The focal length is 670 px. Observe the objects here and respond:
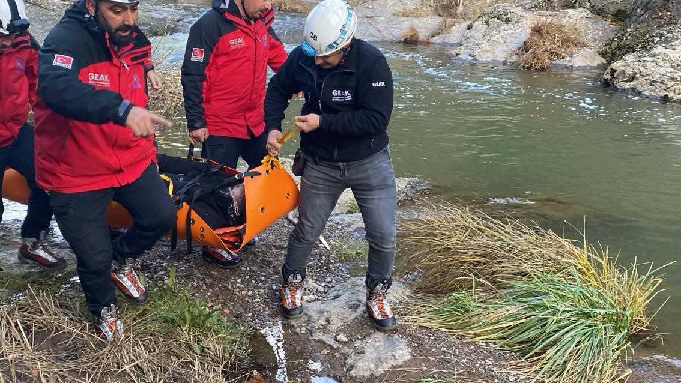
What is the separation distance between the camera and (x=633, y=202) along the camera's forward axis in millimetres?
6579

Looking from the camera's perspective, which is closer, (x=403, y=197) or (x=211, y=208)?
(x=211, y=208)

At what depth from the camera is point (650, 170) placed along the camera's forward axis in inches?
296

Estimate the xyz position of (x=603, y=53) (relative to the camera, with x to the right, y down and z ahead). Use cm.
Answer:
(510, -270, 1337)

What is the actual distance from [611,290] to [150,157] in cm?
277

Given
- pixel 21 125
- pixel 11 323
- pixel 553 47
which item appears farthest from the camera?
pixel 553 47

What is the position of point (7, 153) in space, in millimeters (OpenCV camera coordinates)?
(-2089, -233, 4049)

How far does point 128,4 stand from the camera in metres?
3.18

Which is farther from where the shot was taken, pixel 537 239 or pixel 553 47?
pixel 553 47

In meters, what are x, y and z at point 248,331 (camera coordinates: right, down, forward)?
(-0.53, 0.81, 3.90)

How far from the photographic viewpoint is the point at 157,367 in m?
3.32

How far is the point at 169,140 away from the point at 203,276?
4.26 meters

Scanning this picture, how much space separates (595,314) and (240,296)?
6.86 ft

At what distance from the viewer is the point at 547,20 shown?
45.2 feet

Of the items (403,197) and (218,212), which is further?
(403,197)

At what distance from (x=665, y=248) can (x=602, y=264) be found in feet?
4.87

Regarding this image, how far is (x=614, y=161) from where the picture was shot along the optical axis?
7806mm

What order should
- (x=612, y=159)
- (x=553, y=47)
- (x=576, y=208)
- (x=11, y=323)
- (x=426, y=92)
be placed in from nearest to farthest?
(x=11, y=323)
(x=576, y=208)
(x=612, y=159)
(x=426, y=92)
(x=553, y=47)

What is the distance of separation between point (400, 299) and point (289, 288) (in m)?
0.73

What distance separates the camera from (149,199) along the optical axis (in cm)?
356

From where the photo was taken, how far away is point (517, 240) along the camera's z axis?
4.52 metres

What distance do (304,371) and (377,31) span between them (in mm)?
13751

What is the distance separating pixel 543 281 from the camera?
4097 millimetres
